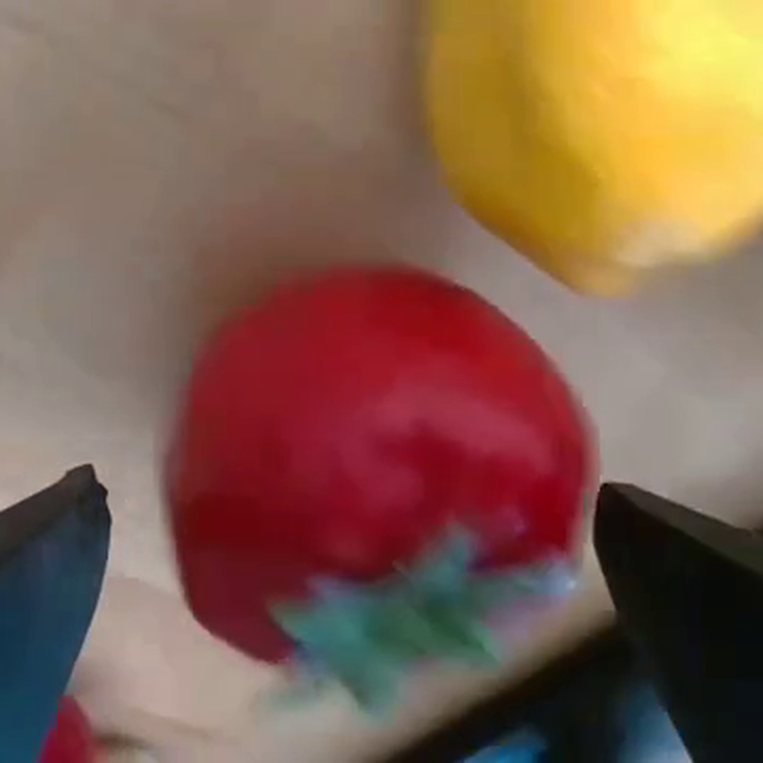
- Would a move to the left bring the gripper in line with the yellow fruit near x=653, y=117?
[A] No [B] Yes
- A
